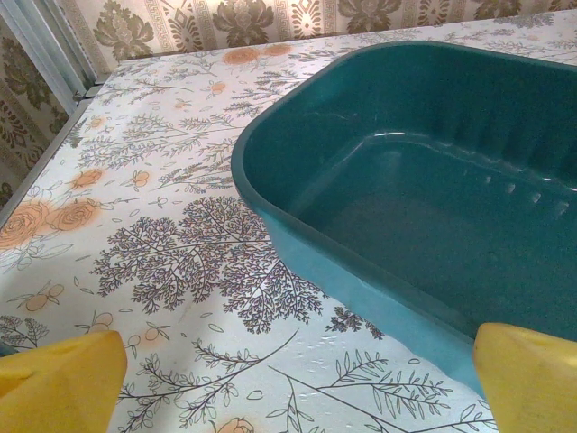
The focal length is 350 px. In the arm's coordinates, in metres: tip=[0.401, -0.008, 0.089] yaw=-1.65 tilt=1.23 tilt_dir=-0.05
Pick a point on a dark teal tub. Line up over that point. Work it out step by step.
Dark teal tub: pixel (409, 178)
Where the gripper would land: (315, 419)
Gap right in the picture ≈ 0.069 m
Gap up in the picture ≈ 0.135 m
Picture right, in the arm's axes = (cos(yaw), sin(yaw)) = (cos(-1.65), sin(-1.65)) = (-0.079, -0.997)
Picture up, in the arm's axes = (-sin(yaw), cos(yaw)) = (0.997, -0.079)
Move = gap right · picture right + gap up · picture up = 0.069 · (-0.079, -0.997) + 0.135 · (0.997, -0.079) = (0.129, -0.079) m
Target = tip + move = (0.401, -0.008) + (0.129, -0.079) = (0.530, -0.087) m
Length of the move = √(0.129² + (-0.079)²) = 0.151 m
Lined up already (within 0.02 m)? 0.151 ≥ 0.02, so no
